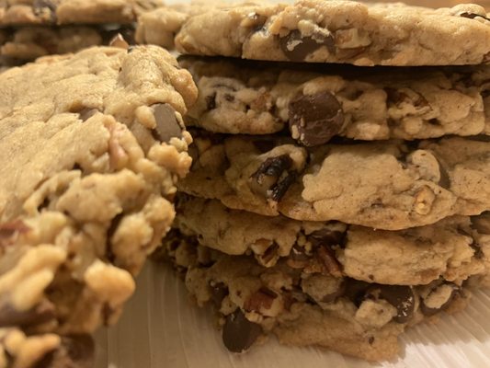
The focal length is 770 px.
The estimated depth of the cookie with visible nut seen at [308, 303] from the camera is 20.1 centimetres.
